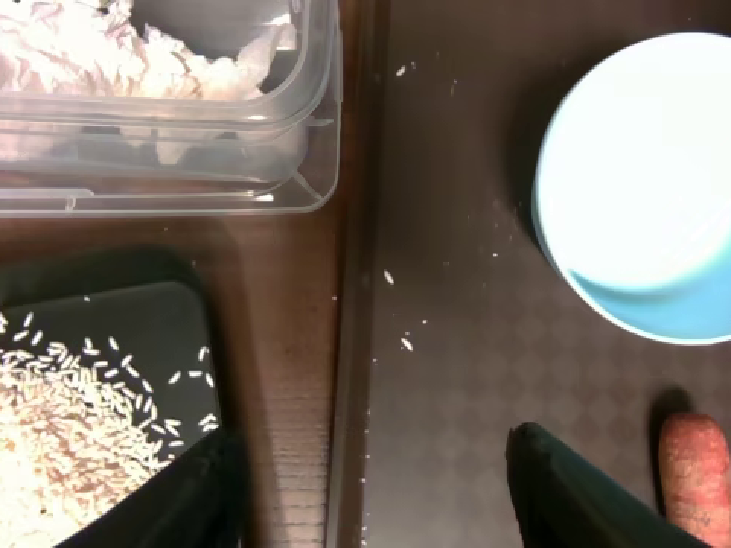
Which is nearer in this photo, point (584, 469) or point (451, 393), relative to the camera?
point (584, 469)

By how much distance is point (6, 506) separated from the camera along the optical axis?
197 mm

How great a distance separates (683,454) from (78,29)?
0.290 m

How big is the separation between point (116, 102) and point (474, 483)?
0.198 m

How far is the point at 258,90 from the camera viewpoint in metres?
0.197

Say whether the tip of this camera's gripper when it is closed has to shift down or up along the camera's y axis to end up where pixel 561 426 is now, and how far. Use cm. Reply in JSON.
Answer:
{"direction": "down", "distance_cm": 3.6}

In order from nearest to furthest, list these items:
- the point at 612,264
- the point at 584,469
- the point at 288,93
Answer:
the point at 584,469 < the point at 288,93 < the point at 612,264

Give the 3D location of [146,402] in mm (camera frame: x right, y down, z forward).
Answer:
(-92, 54, 209)

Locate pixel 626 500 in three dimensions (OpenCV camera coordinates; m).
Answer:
(0.034, 0.030, 0.064)

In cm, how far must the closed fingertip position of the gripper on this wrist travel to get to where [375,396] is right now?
12.5

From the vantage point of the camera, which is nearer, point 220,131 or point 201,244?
point 220,131

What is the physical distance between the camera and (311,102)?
0.134m

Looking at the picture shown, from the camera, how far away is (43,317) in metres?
0.212

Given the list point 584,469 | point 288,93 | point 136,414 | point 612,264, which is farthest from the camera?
point 612,264

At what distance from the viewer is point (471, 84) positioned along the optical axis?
0.799ft

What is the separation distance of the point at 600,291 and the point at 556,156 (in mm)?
66

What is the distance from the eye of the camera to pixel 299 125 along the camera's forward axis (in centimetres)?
14.5

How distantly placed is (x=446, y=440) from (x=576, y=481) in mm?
155

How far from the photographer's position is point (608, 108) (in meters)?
0.223

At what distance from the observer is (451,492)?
0.704 feet

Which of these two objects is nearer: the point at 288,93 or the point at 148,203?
the point at 288,93

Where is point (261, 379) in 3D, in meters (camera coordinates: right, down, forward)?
(-0.046, 0.047, 0.218)

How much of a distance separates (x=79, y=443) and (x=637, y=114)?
28.5 centimetres

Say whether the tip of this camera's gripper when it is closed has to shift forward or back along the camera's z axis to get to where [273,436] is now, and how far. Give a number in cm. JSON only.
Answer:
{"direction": "forward", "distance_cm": 12.0}

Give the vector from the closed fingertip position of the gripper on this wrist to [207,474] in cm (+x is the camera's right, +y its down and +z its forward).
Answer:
(-2.6, -0.2, -1.5)

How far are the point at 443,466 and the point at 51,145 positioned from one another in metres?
0.217

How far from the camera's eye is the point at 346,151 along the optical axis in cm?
23.5
